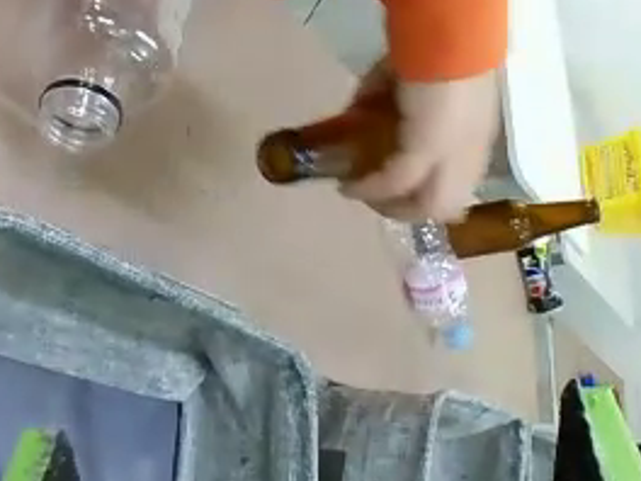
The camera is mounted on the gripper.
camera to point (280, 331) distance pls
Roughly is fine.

I'd say 0.63 meters.

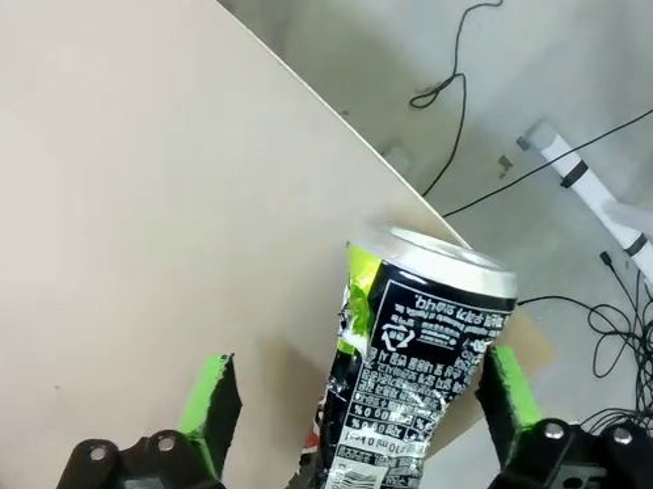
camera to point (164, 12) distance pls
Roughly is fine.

I'd say 0.16 meters.

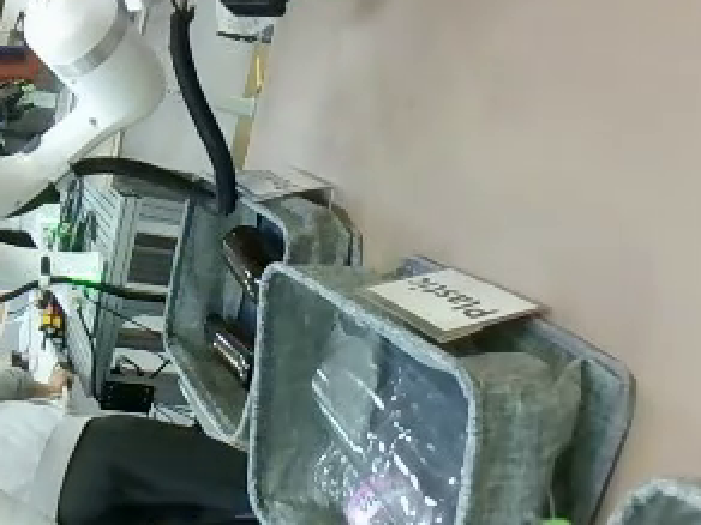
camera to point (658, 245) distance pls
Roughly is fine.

I'd say 0.47 meters.

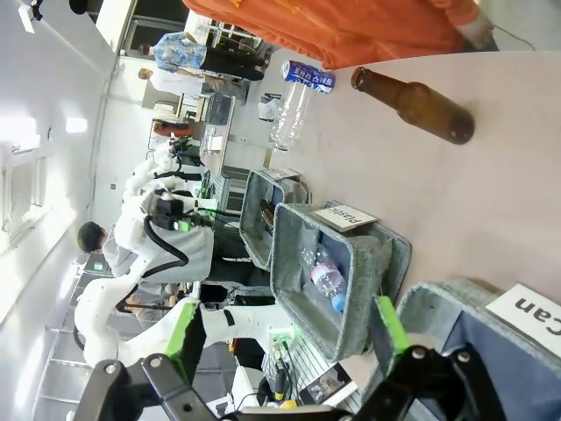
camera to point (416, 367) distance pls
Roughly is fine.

I'd say 0.09 meters.

